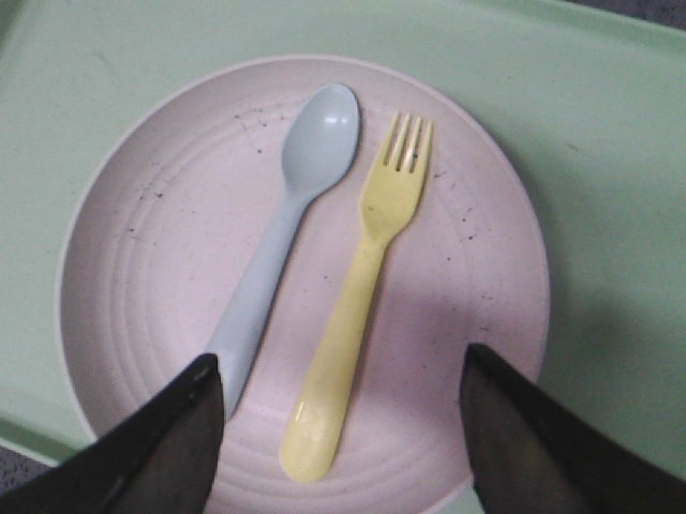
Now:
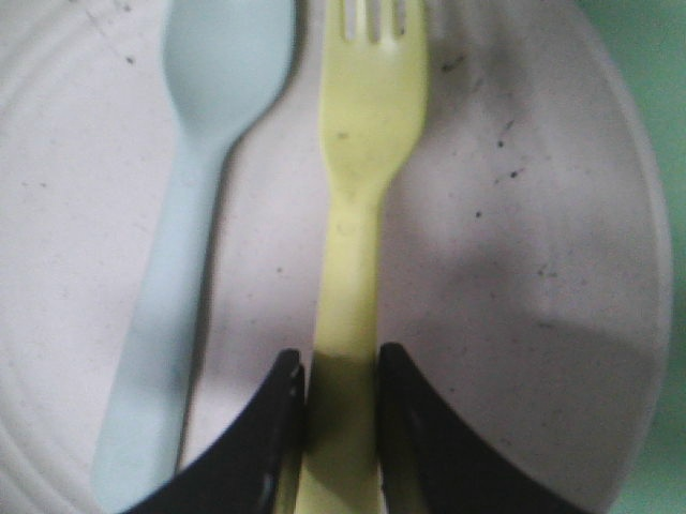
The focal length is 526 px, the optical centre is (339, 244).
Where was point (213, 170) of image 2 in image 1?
[298, 213]
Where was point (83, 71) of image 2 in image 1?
[231, 153]
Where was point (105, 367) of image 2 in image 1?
[208, 325]
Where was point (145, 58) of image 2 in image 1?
[268, 151]
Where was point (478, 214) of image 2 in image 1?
[448, 259]
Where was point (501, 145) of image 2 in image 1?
[464, 220]
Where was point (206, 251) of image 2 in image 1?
[284, 259]
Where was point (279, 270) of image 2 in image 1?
[325, 277]
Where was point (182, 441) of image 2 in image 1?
[248, 378]
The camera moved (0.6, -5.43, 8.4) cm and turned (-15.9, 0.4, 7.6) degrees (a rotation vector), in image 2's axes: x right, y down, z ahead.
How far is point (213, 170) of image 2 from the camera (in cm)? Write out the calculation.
In image 1: (298, 213)
Lens distortion: small
Corrected for the turn = (298, 213) rotated by (15.9, -0.4, -7.6) degrees = (278, 67)
Shift in y = 67 − 170 = -103 px
Pixels from centre = 67 − 244 = -177 px
Depth = (focal length × move down − pixels from centre × move ahead) / shift = (526 × (-5.43) − (-177) × 8.4) / (-103) = (-2856.18 − (-1486.8)) / (-103) = -1369.38 / (-103) = 13.3 cm
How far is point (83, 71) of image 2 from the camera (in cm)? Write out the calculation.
In image 1: (231, 153)
Lens distortion: small
Corrected for the turn = (231, 153) rotated by (15.9, -0.4, -7.6) degrees = (195, 8)
Shift in x = 195 − 83 = 112 px
Pixels from centre = 195 − 339 = -144 px
Depth = (focal length × move right − pixels from centre × move ahead) / shift = (526 × 0.6 − (-144) × 8.4) / 112 = (315.6 − (-1209.6)) / 112 = 1525.2 / 112 = 13.6 cm
